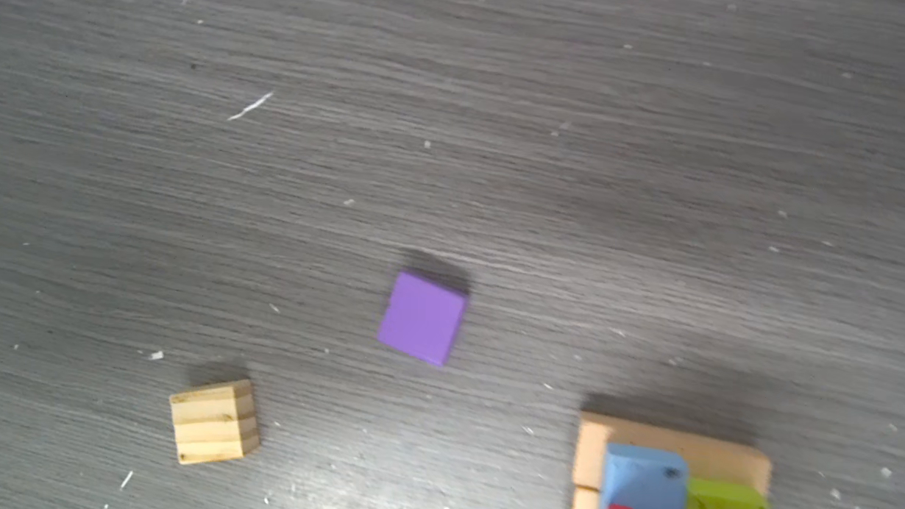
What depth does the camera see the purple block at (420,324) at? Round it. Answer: ~8 in
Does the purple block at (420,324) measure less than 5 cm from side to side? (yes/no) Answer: yes
